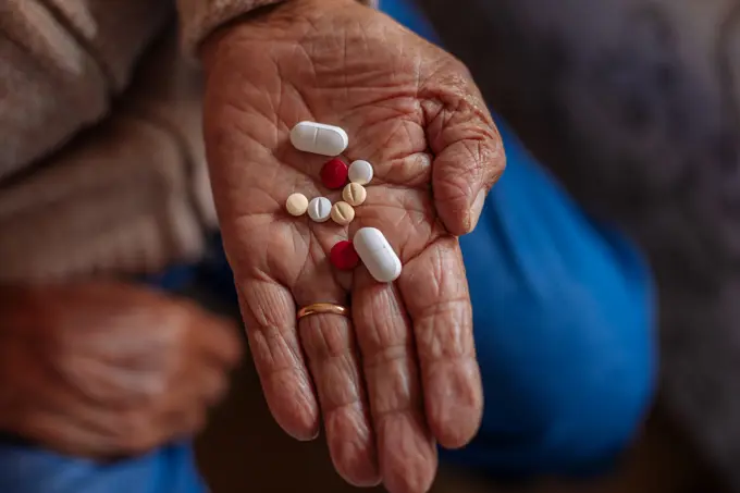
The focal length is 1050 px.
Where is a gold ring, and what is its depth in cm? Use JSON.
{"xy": [322, 309], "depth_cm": 34.8}
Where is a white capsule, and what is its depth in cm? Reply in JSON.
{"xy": [319, 138], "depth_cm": 36.2}
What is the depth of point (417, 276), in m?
0.345
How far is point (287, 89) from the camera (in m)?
0.373
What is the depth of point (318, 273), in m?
0.353
